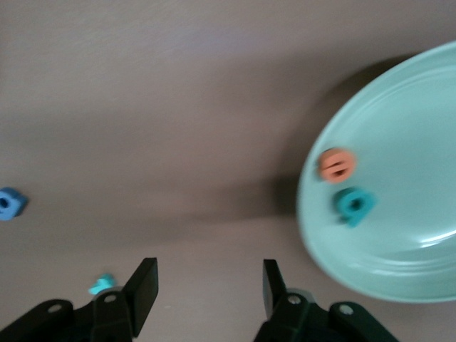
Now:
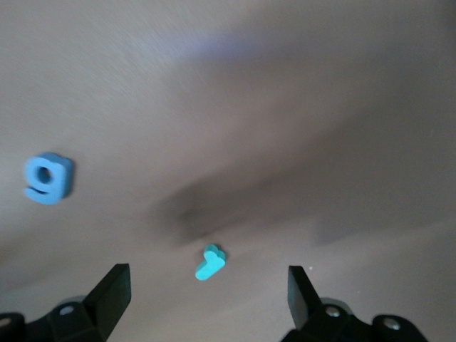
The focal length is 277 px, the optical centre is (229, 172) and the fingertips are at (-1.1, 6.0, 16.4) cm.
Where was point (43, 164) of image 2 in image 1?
[4, 196]
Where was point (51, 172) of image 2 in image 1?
[9, 202]
